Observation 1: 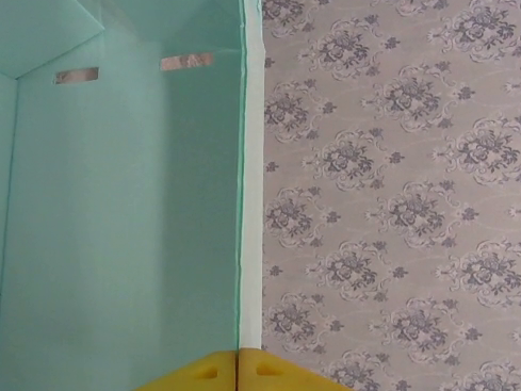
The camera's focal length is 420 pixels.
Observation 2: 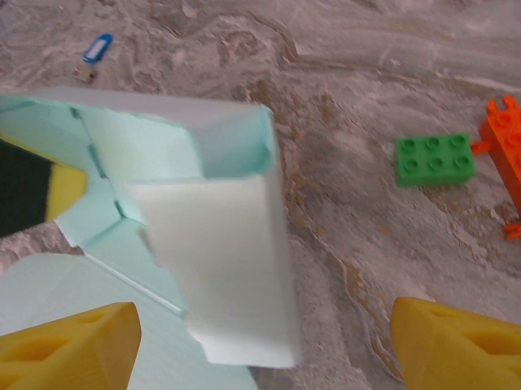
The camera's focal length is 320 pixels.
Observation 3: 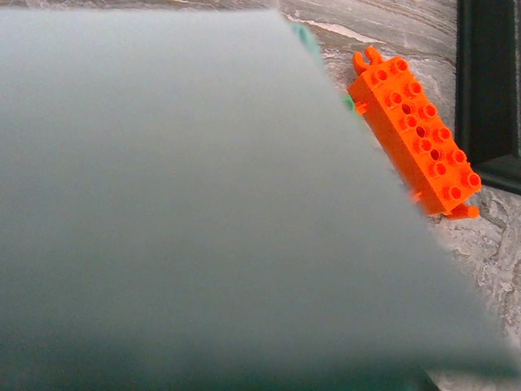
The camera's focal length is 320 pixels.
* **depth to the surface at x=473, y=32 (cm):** 23.2
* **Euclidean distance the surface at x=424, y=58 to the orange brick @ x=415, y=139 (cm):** 8.4
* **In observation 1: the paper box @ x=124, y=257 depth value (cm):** 14.6
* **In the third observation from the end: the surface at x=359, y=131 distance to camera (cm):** 44.2
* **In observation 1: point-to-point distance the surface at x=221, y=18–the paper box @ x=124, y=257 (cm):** 8.8
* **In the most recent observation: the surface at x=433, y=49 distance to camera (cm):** 23.3
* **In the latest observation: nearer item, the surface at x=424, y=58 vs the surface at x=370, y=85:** surface at x=370, y=85
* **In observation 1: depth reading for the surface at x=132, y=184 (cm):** 14.8
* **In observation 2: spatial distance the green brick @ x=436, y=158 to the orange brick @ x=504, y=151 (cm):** 4.4
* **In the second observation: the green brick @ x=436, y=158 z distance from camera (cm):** 21.9
